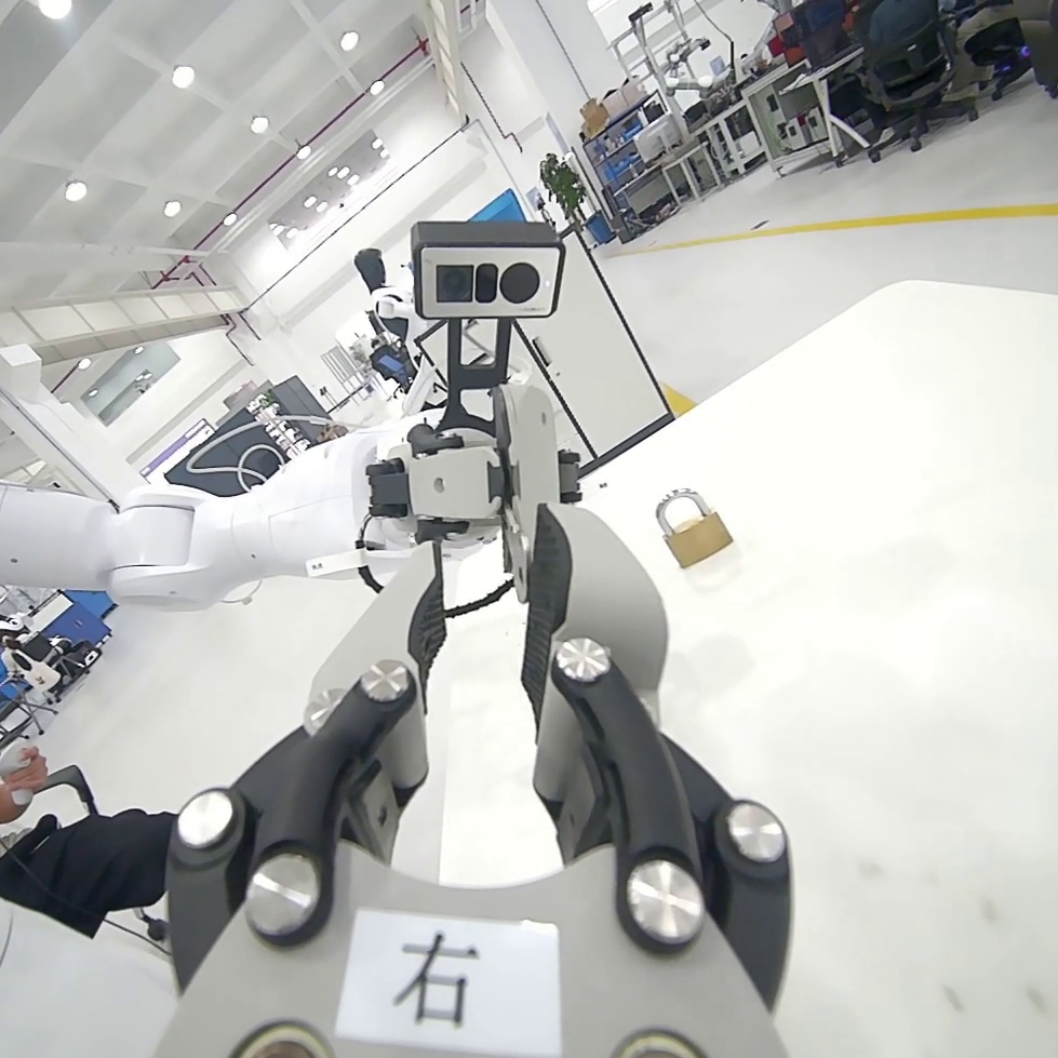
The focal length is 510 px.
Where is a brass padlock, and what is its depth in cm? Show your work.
Position in the image: (701, 536)
Edge pixels: (665, 538), (713, 511)
Apparent size = √((713 - 665)² + (538 - 511)²) = 55 px
Real size ≈ 4.0 cm
Distance = focal length · real size / apparent size = 510 · 4.0 / 55 = 37.1 cm
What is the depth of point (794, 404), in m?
0.48
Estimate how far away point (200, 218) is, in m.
6.09
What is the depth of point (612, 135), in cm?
508.2
